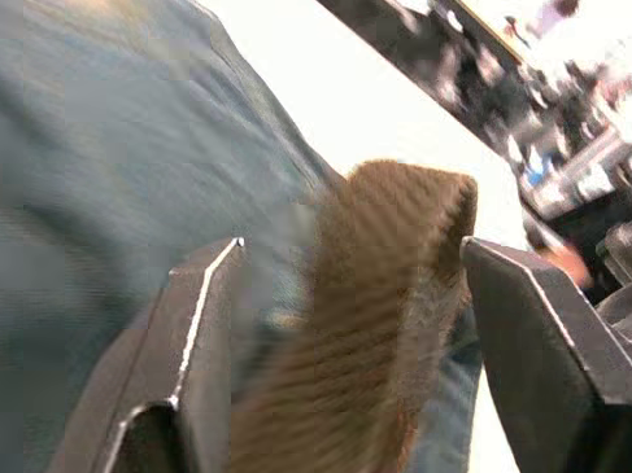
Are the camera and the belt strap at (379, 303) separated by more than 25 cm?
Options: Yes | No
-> No
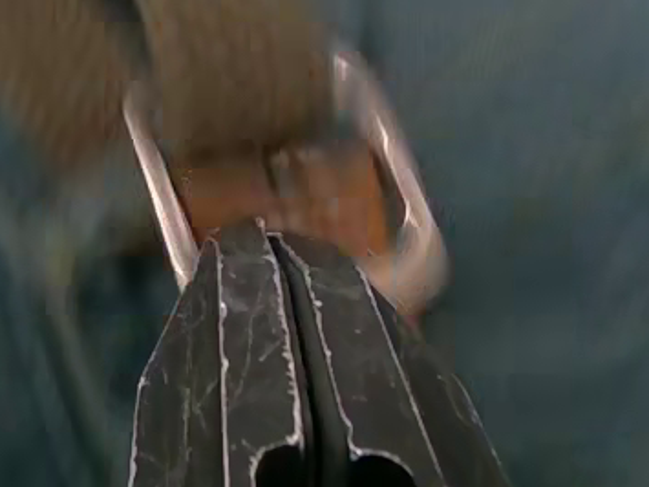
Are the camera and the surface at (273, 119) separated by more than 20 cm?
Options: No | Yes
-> No
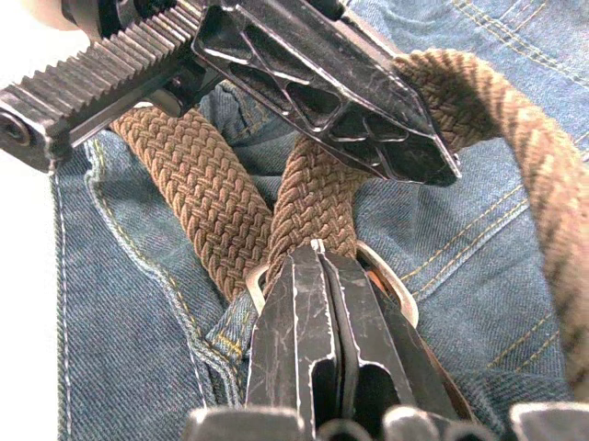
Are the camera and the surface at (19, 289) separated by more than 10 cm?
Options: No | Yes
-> Yes
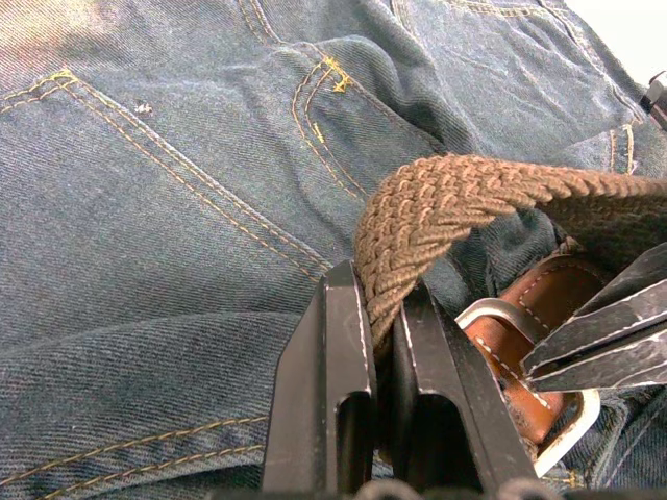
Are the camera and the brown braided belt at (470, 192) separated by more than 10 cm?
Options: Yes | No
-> No
